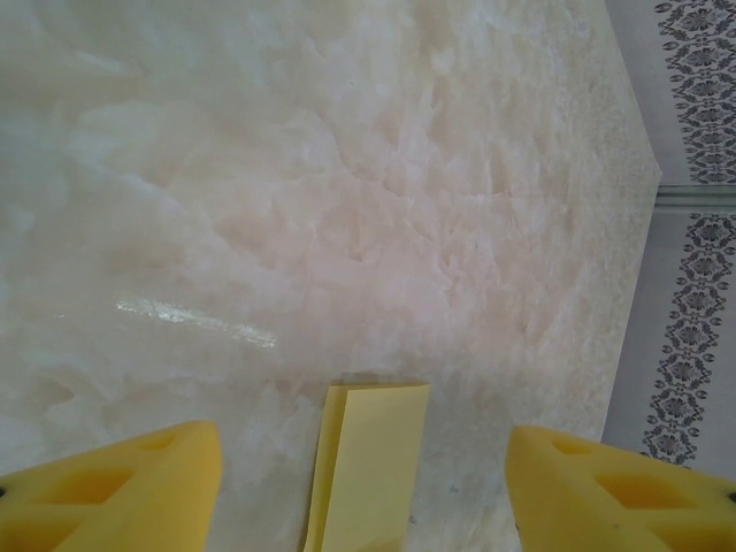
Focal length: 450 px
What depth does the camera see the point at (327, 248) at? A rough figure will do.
23 centimeters
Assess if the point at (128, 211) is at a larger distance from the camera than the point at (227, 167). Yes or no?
No
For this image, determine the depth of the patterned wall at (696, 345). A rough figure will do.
73 centimeters
